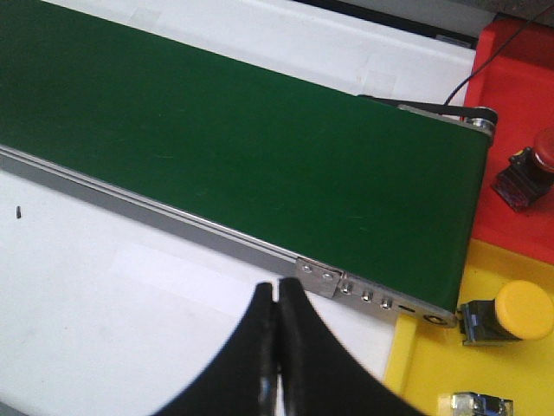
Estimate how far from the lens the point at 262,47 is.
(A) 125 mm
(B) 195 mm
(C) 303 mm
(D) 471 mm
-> D
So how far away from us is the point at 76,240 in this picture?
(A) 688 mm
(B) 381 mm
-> B
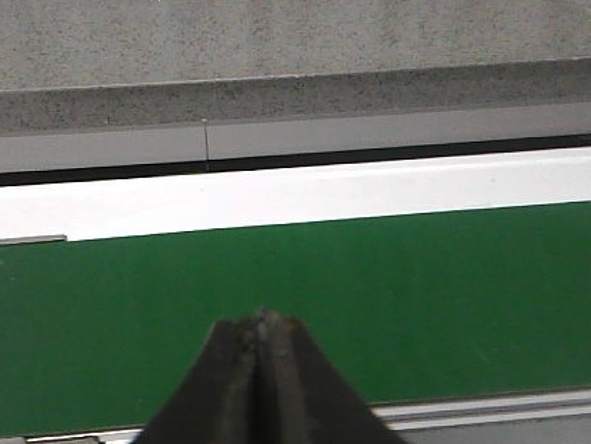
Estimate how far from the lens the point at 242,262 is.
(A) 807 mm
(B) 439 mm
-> B
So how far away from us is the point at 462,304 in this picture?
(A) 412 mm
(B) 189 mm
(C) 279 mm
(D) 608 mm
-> A
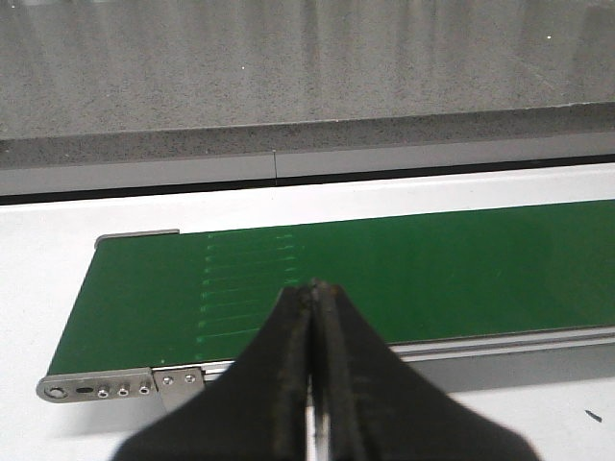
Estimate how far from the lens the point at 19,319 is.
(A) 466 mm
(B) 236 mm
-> A
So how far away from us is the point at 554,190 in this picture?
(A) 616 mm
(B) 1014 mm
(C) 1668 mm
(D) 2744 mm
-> A
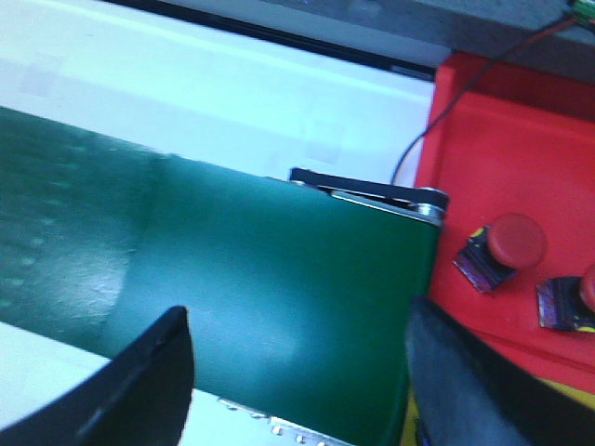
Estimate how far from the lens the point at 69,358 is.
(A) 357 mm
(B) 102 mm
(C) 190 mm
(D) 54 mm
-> A
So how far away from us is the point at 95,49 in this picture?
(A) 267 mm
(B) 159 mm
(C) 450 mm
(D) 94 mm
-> C
